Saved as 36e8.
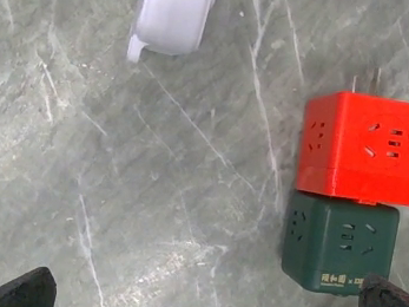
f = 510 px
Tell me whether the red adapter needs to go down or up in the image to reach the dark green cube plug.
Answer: down
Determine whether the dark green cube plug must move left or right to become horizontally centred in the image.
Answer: left
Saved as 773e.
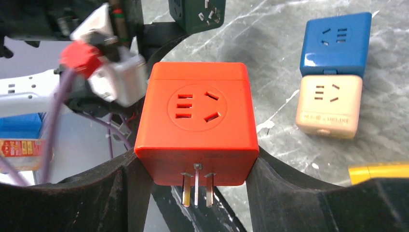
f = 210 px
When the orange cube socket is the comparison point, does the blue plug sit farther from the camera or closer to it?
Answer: farther
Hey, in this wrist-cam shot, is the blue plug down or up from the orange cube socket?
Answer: up
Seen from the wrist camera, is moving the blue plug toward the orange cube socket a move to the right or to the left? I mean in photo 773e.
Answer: left
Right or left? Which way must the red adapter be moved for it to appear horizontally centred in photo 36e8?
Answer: left
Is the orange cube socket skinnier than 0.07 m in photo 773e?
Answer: yes
